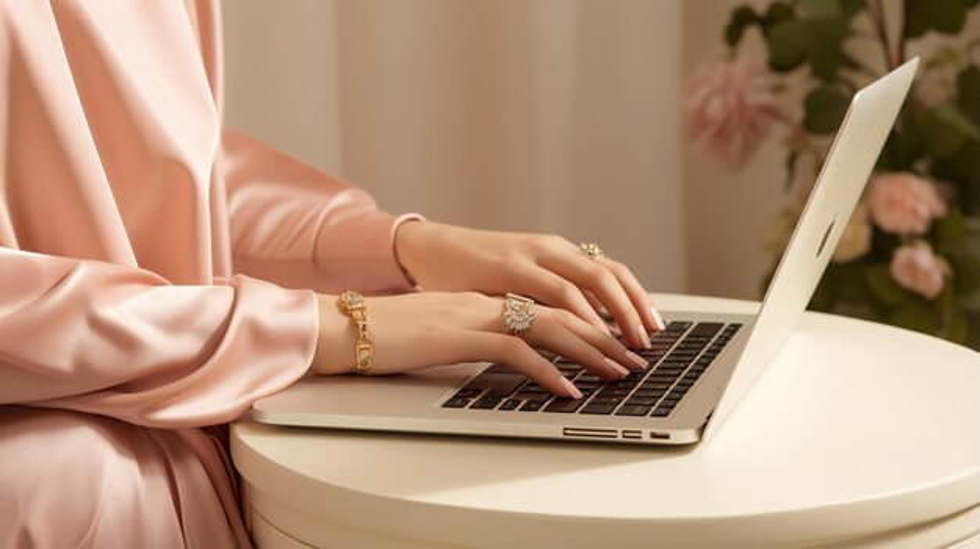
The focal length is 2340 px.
What is the depth value of the gold bracelet at [360, 319]? I need it in meters.
Answer: 1.30 m
the depth at the laptop keyboard? I need it in meters.
Answer: 1.24 m
depth of the surface at [332, 274] relative to the surface at [875, 437], how much more
I need it in meters.
Answer: 0.37 m
Camera distance of the surface at [141, 287]? I need it in meters.
Answer: 1.26 m
does the surface at [590, 440] exceed 1 m in distance from the camera
Reply YES or NO.
Answer: YES
